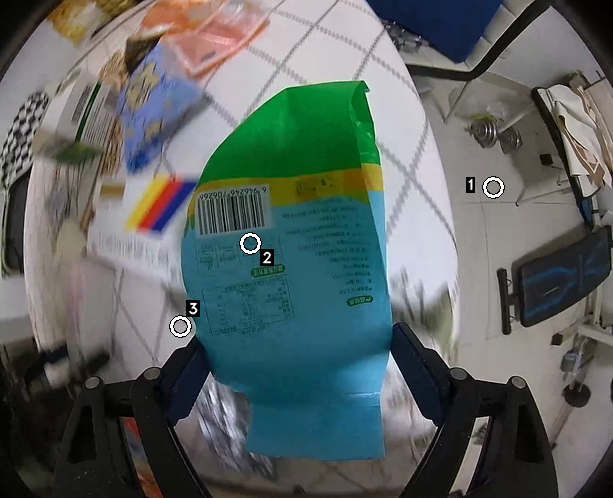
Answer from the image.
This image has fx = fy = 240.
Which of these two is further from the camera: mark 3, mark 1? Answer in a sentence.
Given mark 3 and mark 1, the farther one from the lens is mark 1.
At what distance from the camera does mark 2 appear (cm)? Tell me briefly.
The camera's distance to mark 2 comes out to 9 cm.
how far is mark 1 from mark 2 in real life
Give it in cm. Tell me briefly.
Going straight from mark 2 to mark 1 covers 108 cm.
